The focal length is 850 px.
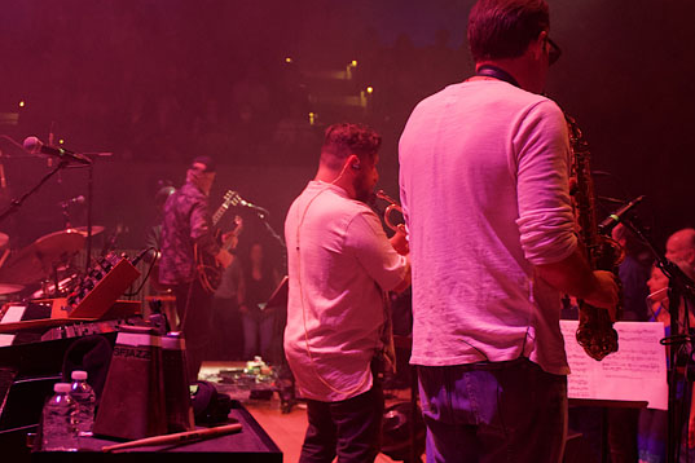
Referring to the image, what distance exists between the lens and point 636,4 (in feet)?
37.2

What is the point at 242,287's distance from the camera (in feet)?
33.3

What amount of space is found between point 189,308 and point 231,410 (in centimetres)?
623

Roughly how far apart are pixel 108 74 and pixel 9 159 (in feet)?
5.97

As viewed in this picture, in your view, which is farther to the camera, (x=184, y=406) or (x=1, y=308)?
(x=1, y=308)

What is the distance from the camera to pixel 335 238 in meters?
3.56

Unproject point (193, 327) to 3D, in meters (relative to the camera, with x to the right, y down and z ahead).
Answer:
(-1.53, 0.96, 8.34)

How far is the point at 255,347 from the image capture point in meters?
10.2

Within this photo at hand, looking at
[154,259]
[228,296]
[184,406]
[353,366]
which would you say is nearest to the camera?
[184,406]

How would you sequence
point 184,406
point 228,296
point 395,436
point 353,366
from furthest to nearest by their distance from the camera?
point 228,296
point 395,436
point 353,366
point 184,406

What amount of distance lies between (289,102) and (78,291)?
7413mm

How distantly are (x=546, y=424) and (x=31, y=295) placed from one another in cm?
543

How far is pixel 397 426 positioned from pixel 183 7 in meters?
7.68

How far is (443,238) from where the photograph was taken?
2.30 m

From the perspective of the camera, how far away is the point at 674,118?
38.0ft

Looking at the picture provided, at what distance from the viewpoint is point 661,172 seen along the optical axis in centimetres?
1168

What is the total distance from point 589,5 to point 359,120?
3.24m

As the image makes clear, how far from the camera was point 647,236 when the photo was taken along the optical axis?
3.22 m

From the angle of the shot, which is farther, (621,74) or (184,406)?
(621,74)

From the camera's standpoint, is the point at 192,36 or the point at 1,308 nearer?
the point at 1,308

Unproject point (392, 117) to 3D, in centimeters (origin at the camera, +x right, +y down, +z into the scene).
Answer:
(60, -157, 1187)

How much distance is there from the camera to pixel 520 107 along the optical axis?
2.21 metres

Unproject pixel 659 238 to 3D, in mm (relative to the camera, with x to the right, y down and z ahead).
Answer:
(3986, 88, 11684)
